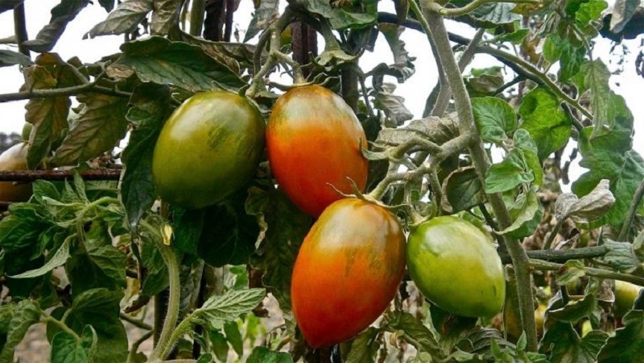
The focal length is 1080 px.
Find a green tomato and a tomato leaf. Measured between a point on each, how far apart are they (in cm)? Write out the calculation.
Green tomato: at (208, 149), depth ≈ 53.0 cm
Tomato leaf: at (143, 148), depth ≈ 56.8 cm
Offset across the image ≈ 3.8 cm
Depth offset = 56.8 − 53.0 = 3.8 cm
Straight-line distance = √(offset across the image² + depth offset²) = √(3.8² + 3.8²) = 5.4 cm
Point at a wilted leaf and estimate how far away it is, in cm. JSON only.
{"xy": [177, 65], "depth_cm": 57.1}
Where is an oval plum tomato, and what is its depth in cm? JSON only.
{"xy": [347, 271], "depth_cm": 49.6}
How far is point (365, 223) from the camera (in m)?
0.506
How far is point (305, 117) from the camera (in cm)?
53.1
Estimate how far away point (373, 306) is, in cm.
50.4
